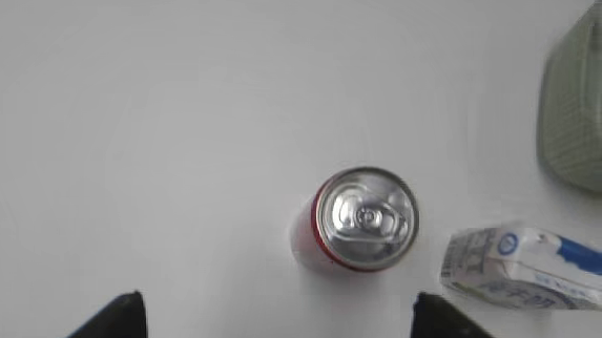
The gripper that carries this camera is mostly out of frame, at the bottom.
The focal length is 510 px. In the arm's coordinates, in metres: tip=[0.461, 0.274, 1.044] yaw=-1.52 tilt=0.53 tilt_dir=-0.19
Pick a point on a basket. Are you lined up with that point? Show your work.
Basket: at (573, 118)
Spot straight below the gripper: (222, 295)
Error right in the picture ≈ 0.248 m
Error up in the picture ≈ 0.132 m
Picture right, in the arm's axes = (cos(yaw), sin(yaw)) = (cos(-1.52), sin(-1.52)) = (0.051, -0.999)
Picture up, in the arm's axes = (-sin(yaw), cos(yaw)) = (0.999, 0.051)
Move = error right × picture right + error up × picture up = 0.248 × (0.051, -0.999) + 0.132 × (0.999, 0.051) = (0.145, -0.241) m
Goal = tip + move = (0.461, 0.274) + (0.145, -0.241) = (0.606, 0.033) m
Length of the move = √(0.145² + (-0.241)²) = 0.281 m
Lined up (within 0.02 m)? 0.281 ≥ 0.02, so no
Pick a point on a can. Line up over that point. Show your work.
Can: at (362, 219)
Spot straight below the gripper: (222, 295)
Error right in the picture ≈ 0.061 m
Error up in the picture ≈ 0.042 m
Picture right, in the arm's axes = (cos(yaw), sin(yaw)) = (cos(-1.52), sin(-1.52)) = (0.051, -0.999)
Picture up, in the arm's axes = (-sin(yaw), cos(yaw)) = (0.999, 0.051)
Move = error right × picture right + error up × picture up = 0.061 × (0.051, -0.999) + 0.042 × (0.999, 0.051) = (0.045, -0.059) m
Goal = tip + move = (0.461, 0.274) + (0.045, -0.059) = (0.506, 0.215) m
Length of the move = √(0.045² + (-0.059)²) = 0.074 m
Lined up already (within 0.02 m)? 0.074 ≥ 0.02, so no
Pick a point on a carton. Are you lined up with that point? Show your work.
Carton: at (518, 270)
Spot straight below the gripper: (222, 295)
Error right in the picture ≈ 0.160 m
Error up in the picture ≈ 0.019 m
Picture right, in the arm's axes = (cos(yaw), sin(yaw)) = (cos(-1.52), sin(-1.52)) = (0.051, -0.999)
Picture up, in the arm's axes = (-sin(yaw), cos(yaw)) = (0.999, 0.051)
Move = error right × picture right + error up × picture up = 0.160 × (0.051, -0.999) + 0.019 × (0.999, 0.051) = (0.027, -0.159) m
Goal = tip + move = (0.461, 0.274) + (0.027, -0.159) = (0.488, 0.115) m
Length of the move = √(0.027² + (-0.159)²) = 0.161 m
Lined up (within 0.02 m)? 0.161 ≥ 0.02, so no
